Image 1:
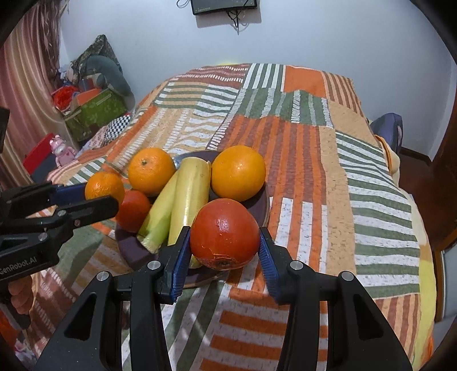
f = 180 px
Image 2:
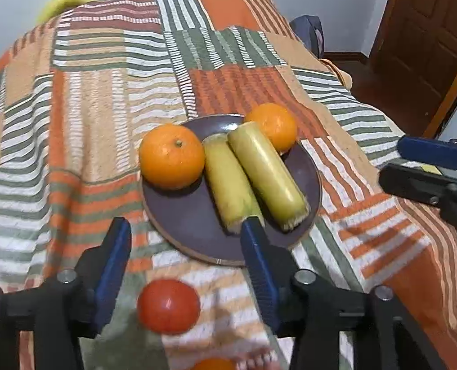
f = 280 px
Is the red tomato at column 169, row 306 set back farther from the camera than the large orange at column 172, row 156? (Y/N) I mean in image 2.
N
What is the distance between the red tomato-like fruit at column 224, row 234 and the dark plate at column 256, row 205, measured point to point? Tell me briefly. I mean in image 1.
Straight line: 98 mm.
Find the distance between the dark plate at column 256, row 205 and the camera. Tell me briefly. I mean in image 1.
I'd say 185 mm.
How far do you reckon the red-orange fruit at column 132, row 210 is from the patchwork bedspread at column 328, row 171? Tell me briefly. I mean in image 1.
253 mm
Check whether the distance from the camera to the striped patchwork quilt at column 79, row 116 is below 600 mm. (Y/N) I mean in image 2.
Y
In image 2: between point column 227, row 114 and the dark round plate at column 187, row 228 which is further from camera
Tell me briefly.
I think point column 227, row 114.
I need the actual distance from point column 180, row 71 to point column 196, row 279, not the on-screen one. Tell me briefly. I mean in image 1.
1362 mm
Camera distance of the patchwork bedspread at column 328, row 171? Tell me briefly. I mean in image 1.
Looks like 211 mm.
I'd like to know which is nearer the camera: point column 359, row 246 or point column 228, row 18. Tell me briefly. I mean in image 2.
Point column 359, row 246 sits closer.
